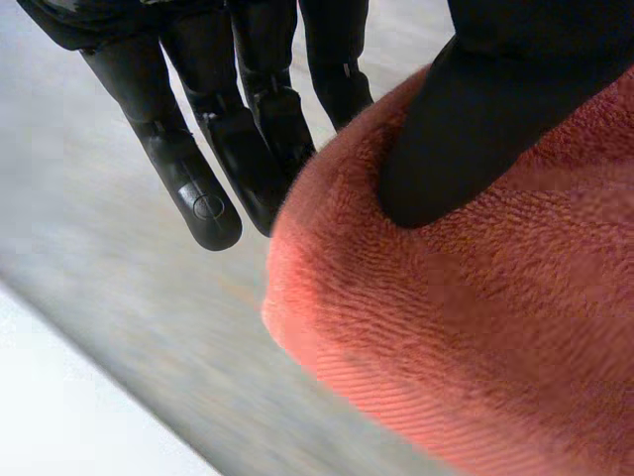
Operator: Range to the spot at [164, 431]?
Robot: 55.2 cm
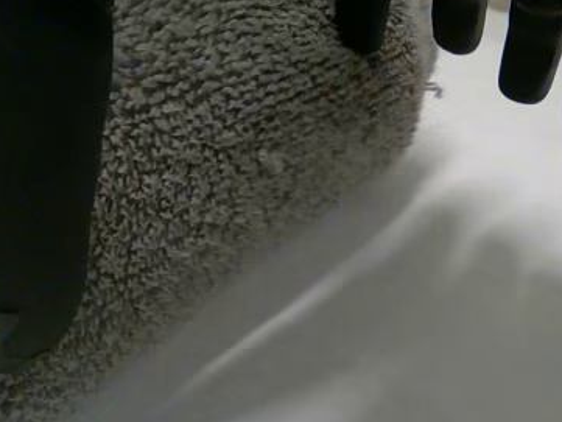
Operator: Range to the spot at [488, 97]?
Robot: 34.5 cm
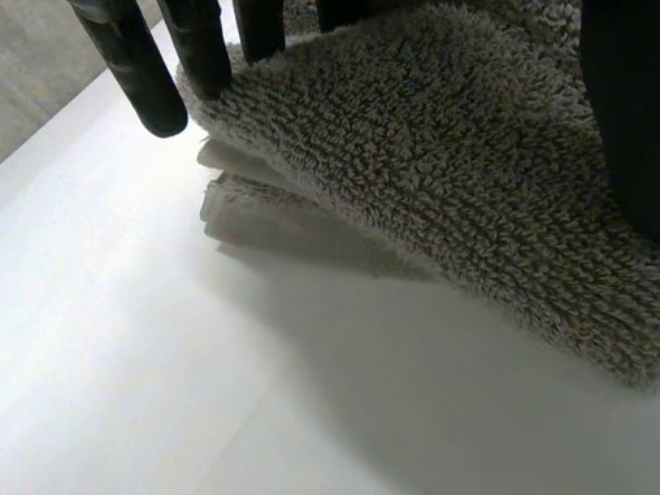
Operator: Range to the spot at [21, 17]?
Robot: 53.9 cm
